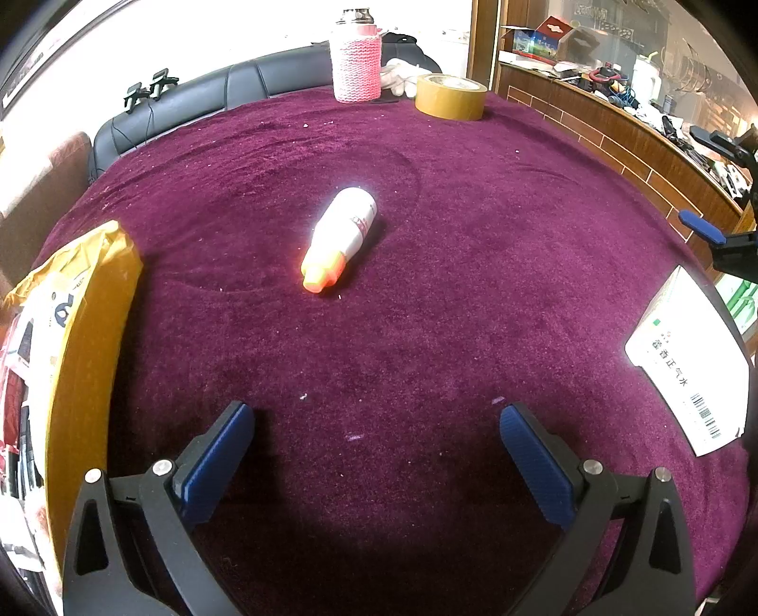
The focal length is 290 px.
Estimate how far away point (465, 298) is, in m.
0.147
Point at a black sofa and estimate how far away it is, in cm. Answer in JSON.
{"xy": [199, 104], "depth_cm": 84.6}
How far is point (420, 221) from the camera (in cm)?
18.4
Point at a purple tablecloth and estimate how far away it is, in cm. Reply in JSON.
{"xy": [473, 284], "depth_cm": 15.3}
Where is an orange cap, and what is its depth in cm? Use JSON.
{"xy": [323, 267], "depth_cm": 13.7}
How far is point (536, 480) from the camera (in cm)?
7.3
